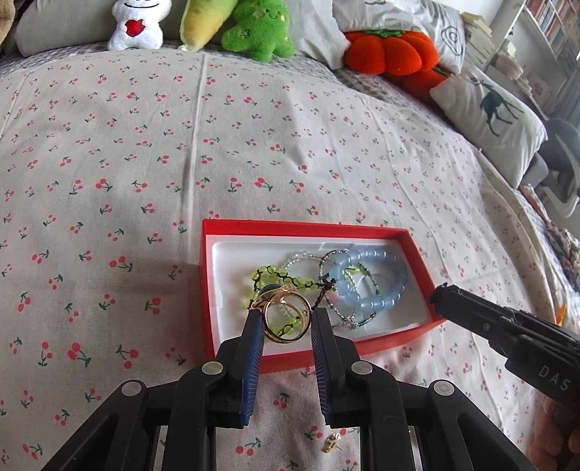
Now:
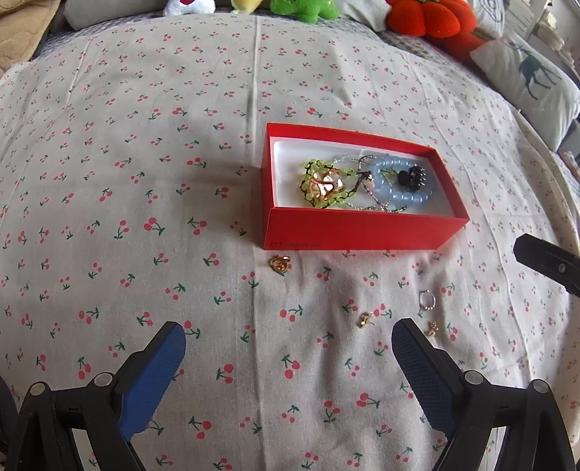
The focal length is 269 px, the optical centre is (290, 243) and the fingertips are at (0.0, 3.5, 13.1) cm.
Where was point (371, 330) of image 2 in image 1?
[338, 451]
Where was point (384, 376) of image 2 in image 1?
out of view
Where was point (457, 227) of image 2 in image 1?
[431, 328]
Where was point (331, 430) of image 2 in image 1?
out of view
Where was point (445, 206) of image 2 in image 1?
[418, 302]
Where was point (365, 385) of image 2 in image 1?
out of view
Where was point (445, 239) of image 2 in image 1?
[416, 336]
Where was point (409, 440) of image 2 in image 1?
out of view
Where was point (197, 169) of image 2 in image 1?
[121, 273]
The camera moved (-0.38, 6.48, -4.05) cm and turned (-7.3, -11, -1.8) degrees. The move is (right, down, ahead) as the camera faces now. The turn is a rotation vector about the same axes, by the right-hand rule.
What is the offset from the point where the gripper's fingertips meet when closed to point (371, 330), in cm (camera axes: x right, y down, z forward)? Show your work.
In image 1: (338, 451)
Lens distortion: too large to triangulate
Depth ≈ 20.2 cm
Right of the camera ≈ 6.5 cm
Down from the camera ≈ 7.0 cm
Offset = (right, down, depth) - fingertips = (6.5, 7.0, 20.2) - (0.0, 3.5, 13.1) = (6.5, 3.5, 7.1) cm
Between the fingers? no
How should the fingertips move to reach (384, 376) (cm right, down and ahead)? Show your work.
In image 1: out of view, so can't triangulate
Depth ≈ 18.3 cm
Right of the camera ≈ 7.3 cm
Down from the camera ≈ 10.5 cm
Offset = (right, down, depth) - fingertips = (7.3, 10.5, 18.3) - (0.0, 3.5, 13.1) = (7.3, 7.0, 5.2) cm
Between the fingers? no
